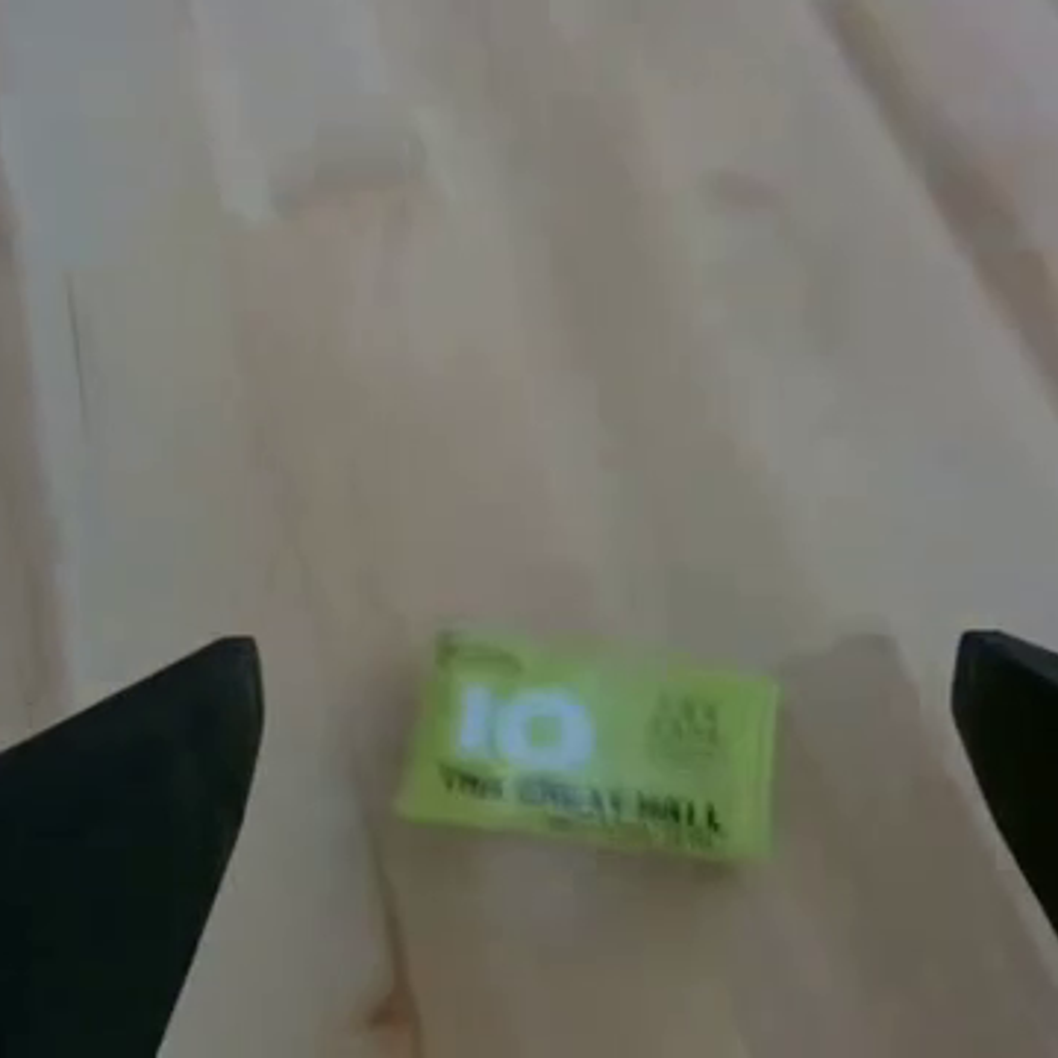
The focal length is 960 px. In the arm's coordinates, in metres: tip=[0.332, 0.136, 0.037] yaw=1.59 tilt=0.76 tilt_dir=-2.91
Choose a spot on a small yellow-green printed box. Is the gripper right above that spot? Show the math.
Small yellow-green printed box: at (595, 747)
Where the gripper would land: (661, 735)
Gap right in the picture ≈ -0.010 m
Gap up in the picture ≈ -0.002 m
Picture right, in the arm's axes = (cos(yaw), sin(yaw)) = (cos(1.59), sin(1.59)) = (-0.019, 1.000)
Picture up, in the arm's axes = (-sin(yaw), cos(yaw)) = (-1.000, -0.019)
Move = gap right × picture right + gap up × picture up = -0.010 × (-0.019, 1.000) + (-0.002) × (-1.000, -0.019) = (0.002, -0.010) m
New position = tip + move = (0.332, 0.136) + (0.002, -0.010) = (0.334, 0.126) m
Distance to move = √(0.002² + (-0.010)²) = 0.010 m
Lined up (within 0.02 m)? 0.010 < 0.02, so yes
